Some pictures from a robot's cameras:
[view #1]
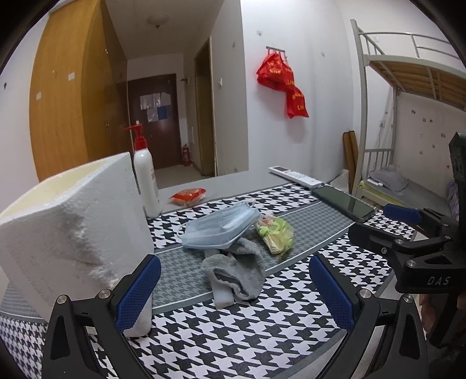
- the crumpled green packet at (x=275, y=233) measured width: 1.8 in
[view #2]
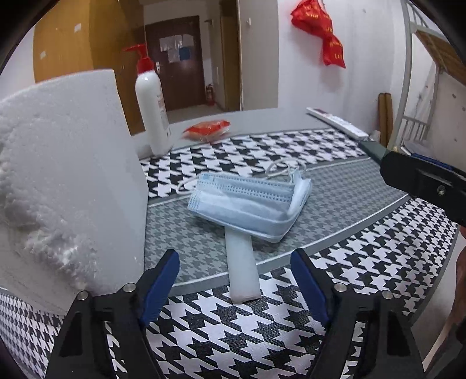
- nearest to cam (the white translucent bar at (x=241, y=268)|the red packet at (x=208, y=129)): The white translucent bar
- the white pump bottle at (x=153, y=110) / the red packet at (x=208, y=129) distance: 4.1 in
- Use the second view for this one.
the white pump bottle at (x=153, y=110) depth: 9.0 in
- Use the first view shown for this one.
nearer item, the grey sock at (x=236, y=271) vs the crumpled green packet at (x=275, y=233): The grey sock
